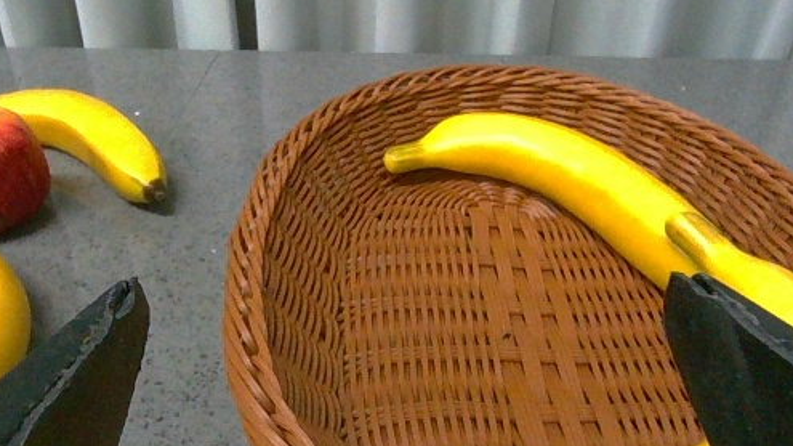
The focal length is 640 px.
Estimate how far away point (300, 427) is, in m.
0.181
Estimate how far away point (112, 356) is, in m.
0.084
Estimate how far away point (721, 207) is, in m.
0.326
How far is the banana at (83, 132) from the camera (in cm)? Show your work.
Physical size ≈ 4.1 cm
Edges: (70, 153), (104, 102)
Size in pixels = √((104 - 70)² + (153 - 102)²) = 61 px
Distance from the camera = focal length · physical size / size in pixels = 640 · 4.1 / 61 = 43.0 cm
